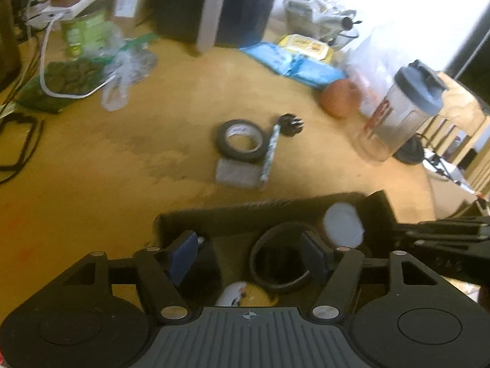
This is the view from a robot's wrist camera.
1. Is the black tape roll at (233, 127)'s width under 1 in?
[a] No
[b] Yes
a
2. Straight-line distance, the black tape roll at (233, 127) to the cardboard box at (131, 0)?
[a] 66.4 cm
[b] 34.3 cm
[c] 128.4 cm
b
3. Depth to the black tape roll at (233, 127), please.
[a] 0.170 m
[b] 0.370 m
b
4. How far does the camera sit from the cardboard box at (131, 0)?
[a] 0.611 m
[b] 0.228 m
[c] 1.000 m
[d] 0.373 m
d
